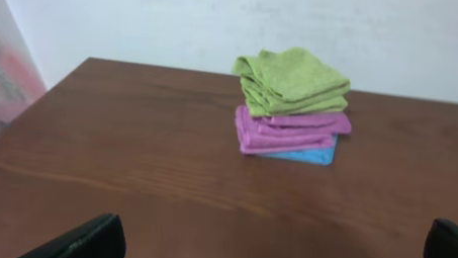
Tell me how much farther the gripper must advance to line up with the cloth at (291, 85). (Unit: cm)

Around 40.5 centimetres.

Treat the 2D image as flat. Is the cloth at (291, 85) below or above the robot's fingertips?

Above.

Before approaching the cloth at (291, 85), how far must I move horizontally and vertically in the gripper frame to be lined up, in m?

0.029 metres right, 0.109 metres down.

